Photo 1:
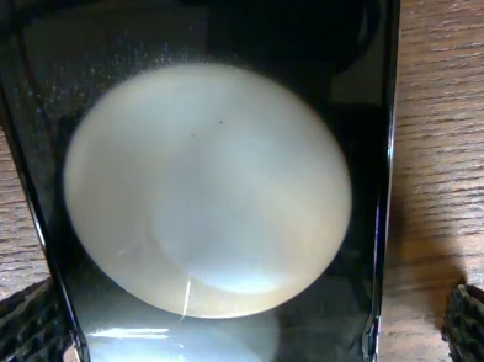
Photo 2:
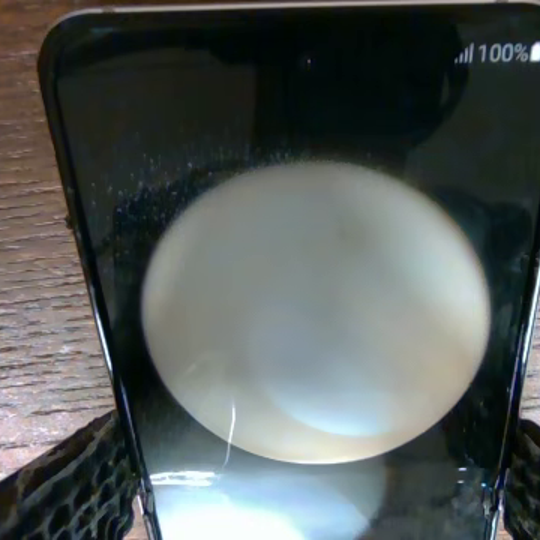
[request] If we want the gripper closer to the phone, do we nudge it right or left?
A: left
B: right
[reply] B
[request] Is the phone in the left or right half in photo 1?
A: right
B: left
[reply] B
